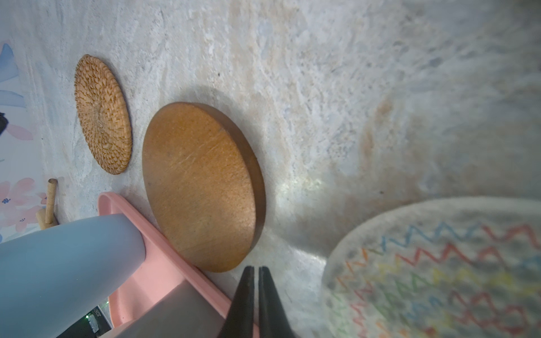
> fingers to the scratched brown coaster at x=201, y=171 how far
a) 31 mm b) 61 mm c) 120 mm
b
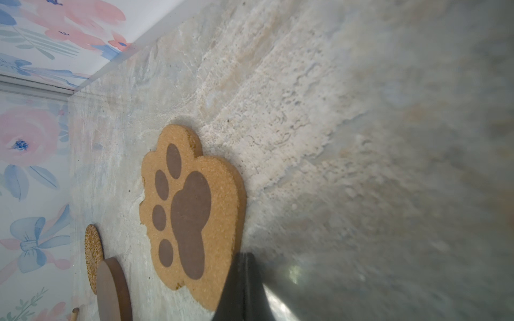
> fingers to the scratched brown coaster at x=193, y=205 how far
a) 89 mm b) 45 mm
b
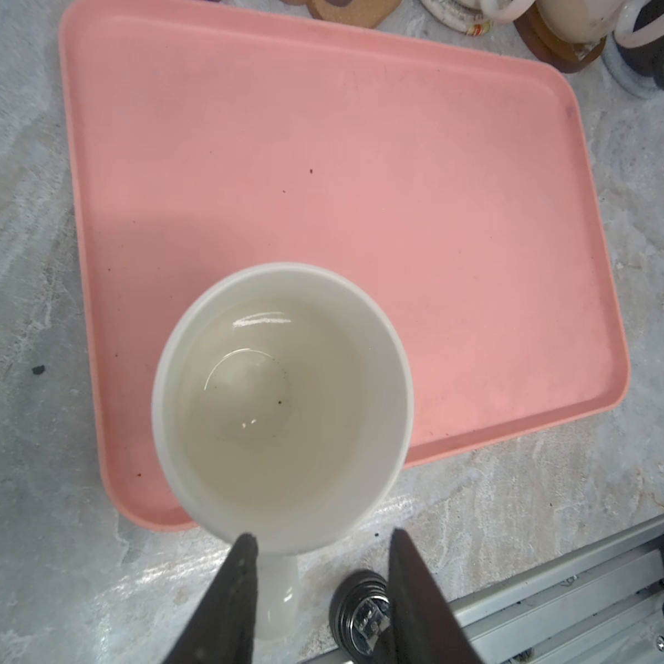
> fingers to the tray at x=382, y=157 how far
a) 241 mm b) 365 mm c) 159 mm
a
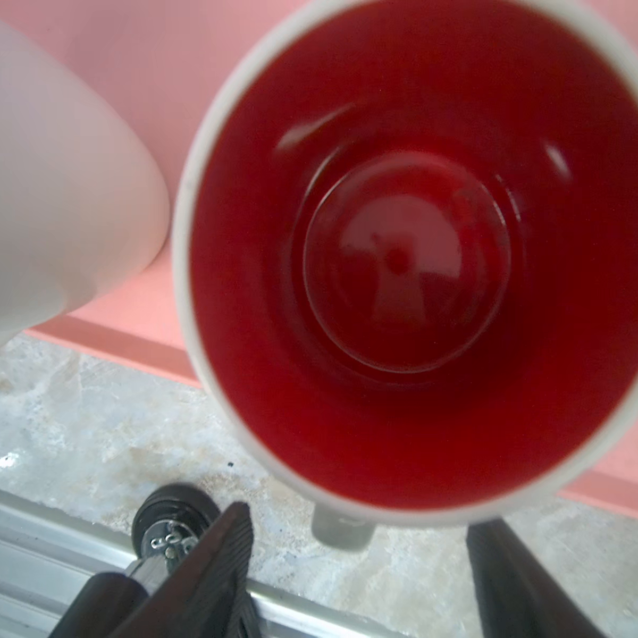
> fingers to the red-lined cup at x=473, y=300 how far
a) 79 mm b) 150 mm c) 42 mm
a
